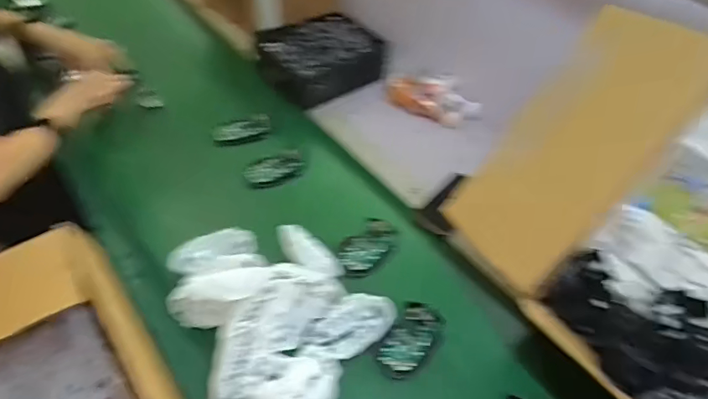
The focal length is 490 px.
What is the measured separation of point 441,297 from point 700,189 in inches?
14.24

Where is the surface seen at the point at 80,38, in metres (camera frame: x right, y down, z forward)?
(-0.554, -0.325, 1.037)

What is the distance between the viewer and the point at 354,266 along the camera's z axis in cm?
76.1

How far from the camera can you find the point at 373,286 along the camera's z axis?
29.96 inches

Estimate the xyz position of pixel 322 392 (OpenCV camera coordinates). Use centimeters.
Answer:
(-3.8, 23.6, 60.2)

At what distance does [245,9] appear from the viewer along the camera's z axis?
1.16 m

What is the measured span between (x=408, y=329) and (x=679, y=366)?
0.32 m

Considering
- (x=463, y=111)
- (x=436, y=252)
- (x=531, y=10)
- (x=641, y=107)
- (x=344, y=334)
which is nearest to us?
(x=641, y=107)

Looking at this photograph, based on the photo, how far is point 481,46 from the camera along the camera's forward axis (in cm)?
94.9

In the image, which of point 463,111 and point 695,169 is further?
point 463,111

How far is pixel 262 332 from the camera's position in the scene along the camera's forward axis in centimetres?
65.6

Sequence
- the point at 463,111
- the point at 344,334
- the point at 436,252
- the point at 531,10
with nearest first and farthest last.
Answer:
the point at 344,334 < the point at 436,252 < the point at 531,10 < the point at 463,111

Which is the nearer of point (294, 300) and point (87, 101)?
point (294, 300)

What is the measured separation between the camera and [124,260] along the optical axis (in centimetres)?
77.1

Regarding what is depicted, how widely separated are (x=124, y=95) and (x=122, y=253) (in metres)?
0.35

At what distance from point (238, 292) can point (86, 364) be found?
0.28 metres

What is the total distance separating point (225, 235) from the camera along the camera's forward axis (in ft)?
2.52

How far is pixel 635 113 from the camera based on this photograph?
0.58m

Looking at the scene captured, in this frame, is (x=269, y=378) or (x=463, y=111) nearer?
(x=269, y=378)

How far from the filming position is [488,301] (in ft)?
2.32

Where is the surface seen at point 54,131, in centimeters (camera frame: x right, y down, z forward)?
(-51.0, -11.6, 87.5)

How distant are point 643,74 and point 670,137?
0.09m

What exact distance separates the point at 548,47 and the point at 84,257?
2.614ft
